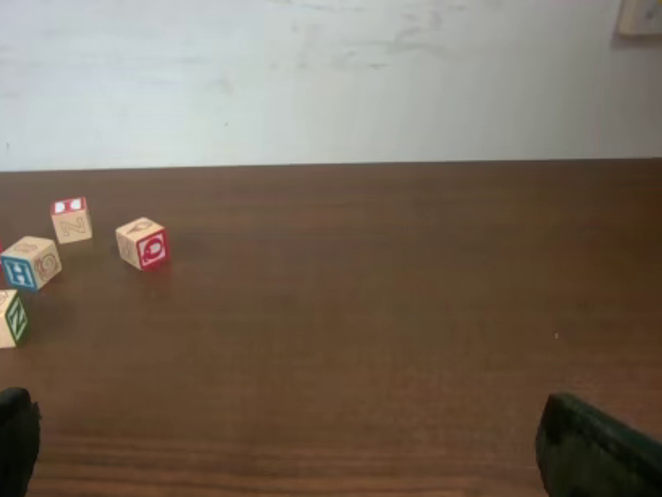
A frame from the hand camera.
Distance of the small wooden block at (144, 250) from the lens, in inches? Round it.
17

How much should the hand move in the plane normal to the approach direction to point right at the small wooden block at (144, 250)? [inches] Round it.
5 to the left / 5 down

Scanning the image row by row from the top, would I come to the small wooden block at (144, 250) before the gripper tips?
yes

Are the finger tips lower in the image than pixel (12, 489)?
no

